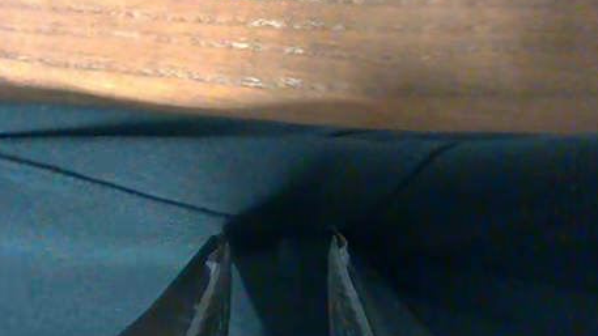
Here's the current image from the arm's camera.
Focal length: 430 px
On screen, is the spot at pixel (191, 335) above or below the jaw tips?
below
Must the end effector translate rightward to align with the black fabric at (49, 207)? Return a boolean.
false
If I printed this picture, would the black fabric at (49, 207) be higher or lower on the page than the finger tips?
higher
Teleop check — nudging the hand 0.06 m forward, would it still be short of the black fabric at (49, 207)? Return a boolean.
false
